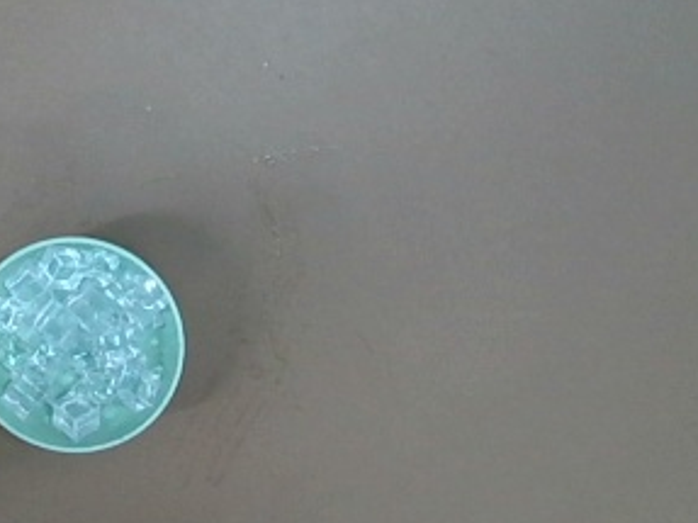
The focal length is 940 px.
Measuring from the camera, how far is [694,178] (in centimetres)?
65.6

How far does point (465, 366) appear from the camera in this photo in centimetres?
65.1

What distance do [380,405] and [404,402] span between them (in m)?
0.016

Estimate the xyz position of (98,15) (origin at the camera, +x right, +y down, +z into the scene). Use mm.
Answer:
(-157, -155, 573)

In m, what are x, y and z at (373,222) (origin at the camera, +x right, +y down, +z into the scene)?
(0.014, -0.026, 0.625)

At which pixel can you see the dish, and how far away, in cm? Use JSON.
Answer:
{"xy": [79, 344], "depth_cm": 56.7}

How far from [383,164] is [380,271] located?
0.230 feet

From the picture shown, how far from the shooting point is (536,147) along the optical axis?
63.4 cm

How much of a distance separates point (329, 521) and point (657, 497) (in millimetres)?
225

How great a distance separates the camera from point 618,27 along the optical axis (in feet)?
2.068

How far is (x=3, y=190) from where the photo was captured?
580 mm

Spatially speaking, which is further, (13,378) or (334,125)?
(334,125)

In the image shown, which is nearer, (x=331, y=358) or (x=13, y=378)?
(x=13, y=378)

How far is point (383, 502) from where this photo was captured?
25.93 inches

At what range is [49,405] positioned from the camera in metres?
0.568

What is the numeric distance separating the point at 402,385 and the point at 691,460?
0.207 meters

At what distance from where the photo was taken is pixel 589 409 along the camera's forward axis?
67.1 centimetres

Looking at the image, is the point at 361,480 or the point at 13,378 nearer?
the point at 13,378
